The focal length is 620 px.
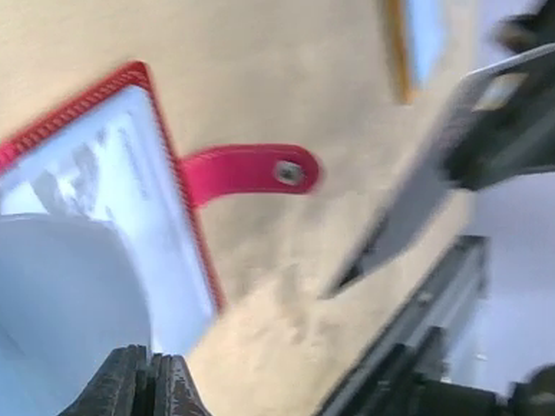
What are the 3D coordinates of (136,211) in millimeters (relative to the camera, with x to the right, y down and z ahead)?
(-48, 1, 206)

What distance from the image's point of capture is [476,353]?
2.395 ft

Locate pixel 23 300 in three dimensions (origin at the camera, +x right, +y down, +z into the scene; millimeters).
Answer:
(-71, 26, 163)

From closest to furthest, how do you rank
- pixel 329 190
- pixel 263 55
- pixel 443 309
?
pixel 263 55
pixel 329 190
pixel 443 309

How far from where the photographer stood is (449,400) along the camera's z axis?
46.0 centimetres

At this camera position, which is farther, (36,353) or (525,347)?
(525,347)

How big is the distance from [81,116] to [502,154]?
13.1cm

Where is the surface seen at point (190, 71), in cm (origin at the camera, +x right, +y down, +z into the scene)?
(-3.3, -5.1, 23.3)

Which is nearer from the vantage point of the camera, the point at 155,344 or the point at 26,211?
the point at 26,211

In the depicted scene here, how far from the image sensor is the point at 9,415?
159 mm

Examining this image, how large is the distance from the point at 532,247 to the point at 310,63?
482mm

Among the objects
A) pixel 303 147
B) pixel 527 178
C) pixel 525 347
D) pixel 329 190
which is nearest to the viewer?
pixel 303 147

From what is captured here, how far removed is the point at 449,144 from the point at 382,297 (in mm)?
254

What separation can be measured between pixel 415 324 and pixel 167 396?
1.455 feet

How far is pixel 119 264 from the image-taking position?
0.185 metres

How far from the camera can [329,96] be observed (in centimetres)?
34.6

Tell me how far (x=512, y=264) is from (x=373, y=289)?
0.355m

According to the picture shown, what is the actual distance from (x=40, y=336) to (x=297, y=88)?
19.0cm

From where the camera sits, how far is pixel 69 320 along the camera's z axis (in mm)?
173

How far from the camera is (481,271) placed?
0.725m

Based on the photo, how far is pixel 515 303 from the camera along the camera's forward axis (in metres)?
0.739

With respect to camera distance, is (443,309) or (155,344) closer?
(155,344)

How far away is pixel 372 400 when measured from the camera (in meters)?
0.439
